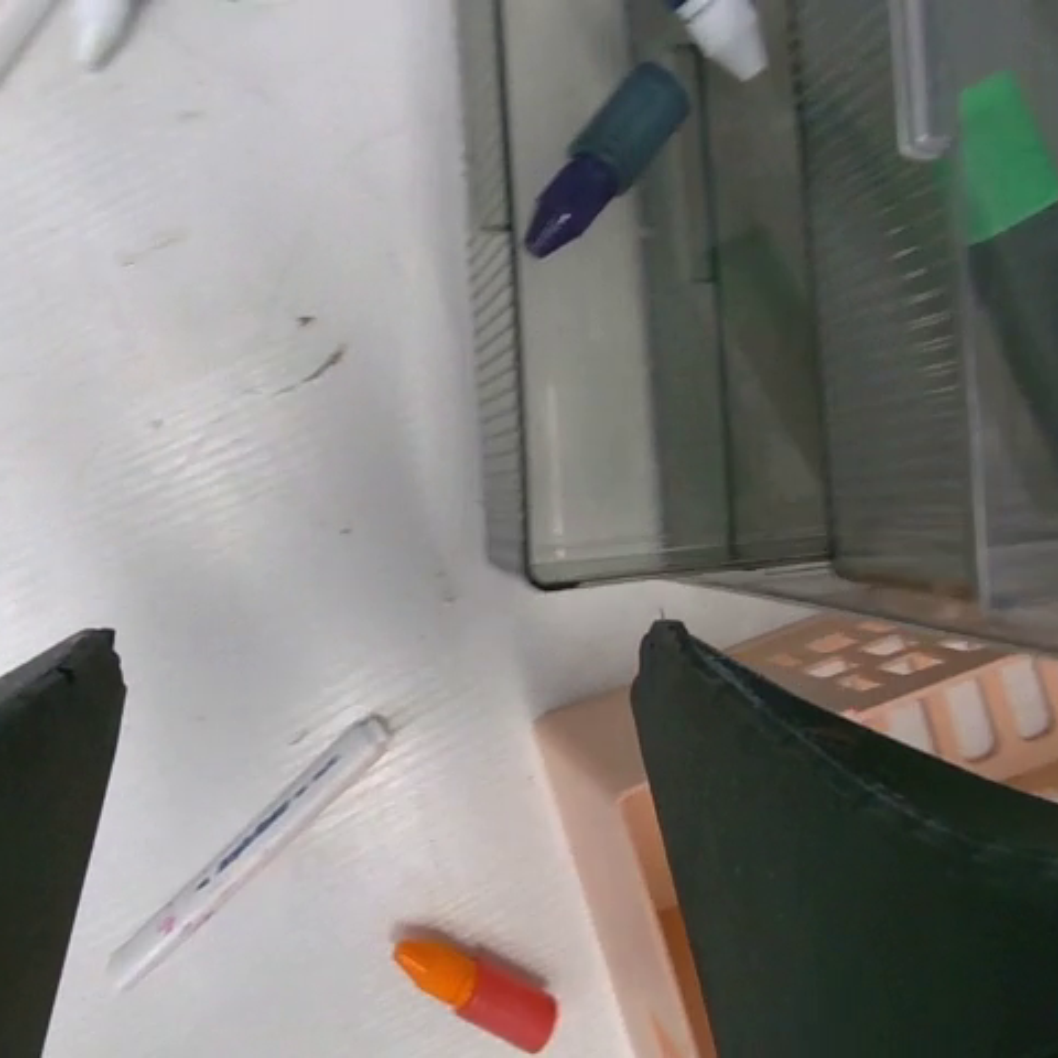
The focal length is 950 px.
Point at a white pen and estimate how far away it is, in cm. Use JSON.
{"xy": [325, 781], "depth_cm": 32.1}
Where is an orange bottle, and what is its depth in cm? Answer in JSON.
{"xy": [459, 979], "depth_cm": 31.7}
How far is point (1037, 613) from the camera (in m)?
0.177
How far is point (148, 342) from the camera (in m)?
0.317
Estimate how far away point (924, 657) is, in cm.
28.4
